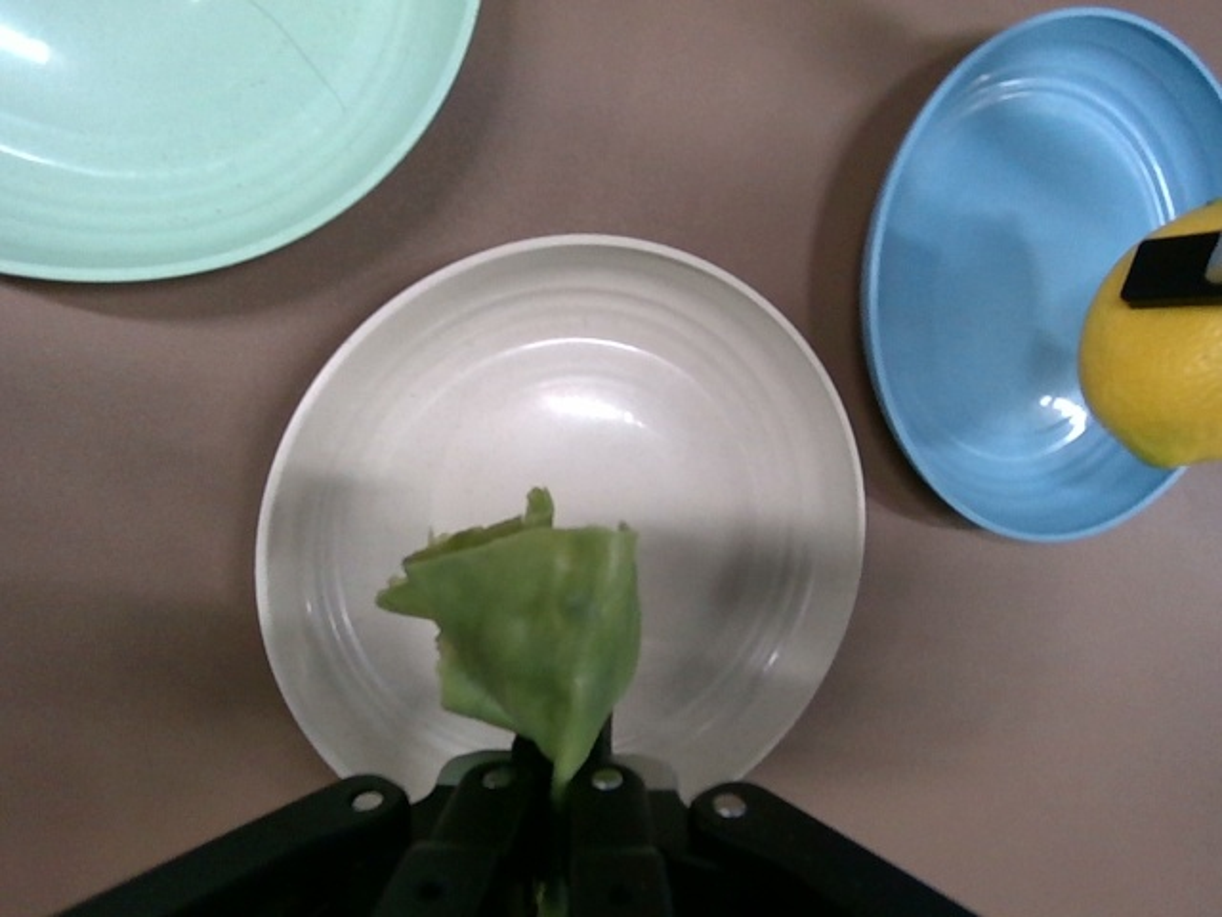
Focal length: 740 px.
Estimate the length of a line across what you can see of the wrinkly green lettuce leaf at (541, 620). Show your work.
True size ≈ 4.8 cm
Edge pixels: (429, 543), (629, 681)
Size in the image = √((629 - 429)² + (681 - 543)²) = 243 px
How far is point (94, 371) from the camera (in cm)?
20.1
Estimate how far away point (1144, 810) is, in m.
0.38
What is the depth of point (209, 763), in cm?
22.6
